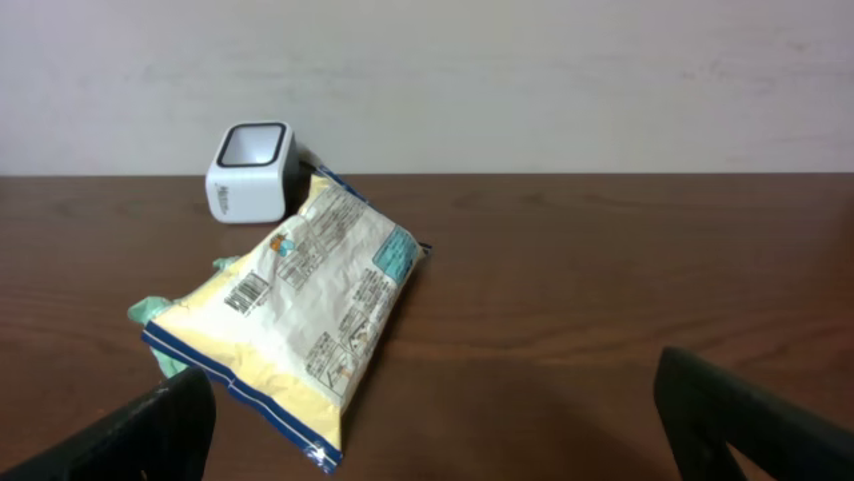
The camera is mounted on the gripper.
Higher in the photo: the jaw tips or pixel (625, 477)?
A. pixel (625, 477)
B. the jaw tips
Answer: B
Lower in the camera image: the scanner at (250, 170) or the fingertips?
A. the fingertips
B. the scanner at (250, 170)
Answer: A
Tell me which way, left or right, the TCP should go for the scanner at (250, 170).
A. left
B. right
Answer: A
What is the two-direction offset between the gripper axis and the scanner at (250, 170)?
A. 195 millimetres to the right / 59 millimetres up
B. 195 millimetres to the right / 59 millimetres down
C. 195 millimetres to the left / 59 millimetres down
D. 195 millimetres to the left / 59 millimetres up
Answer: C
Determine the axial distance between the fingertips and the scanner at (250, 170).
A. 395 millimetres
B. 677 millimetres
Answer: A
